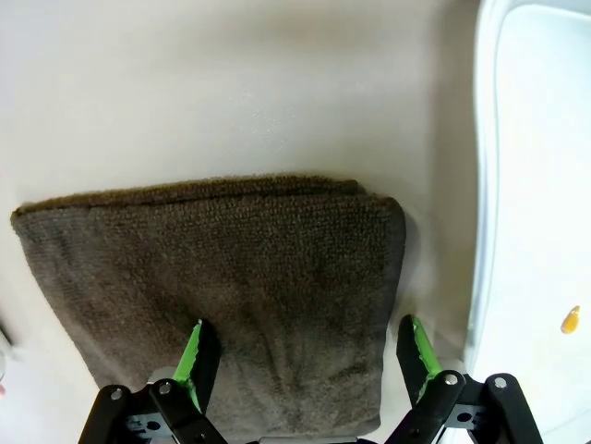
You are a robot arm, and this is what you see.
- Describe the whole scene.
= A folded brown cloth lies on a pale surface, with the two black and green fingers of a gripper reaching in from the bottom of the view. To the right is a white tray or basin with a small yellow-orange piece inside it.
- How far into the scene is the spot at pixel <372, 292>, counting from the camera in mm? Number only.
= 128
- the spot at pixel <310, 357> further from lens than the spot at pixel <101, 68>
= yes
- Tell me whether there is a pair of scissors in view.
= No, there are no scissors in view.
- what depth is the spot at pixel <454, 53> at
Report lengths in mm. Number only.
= 95
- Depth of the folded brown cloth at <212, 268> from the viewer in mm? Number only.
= 125
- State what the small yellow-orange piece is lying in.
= In the white tray
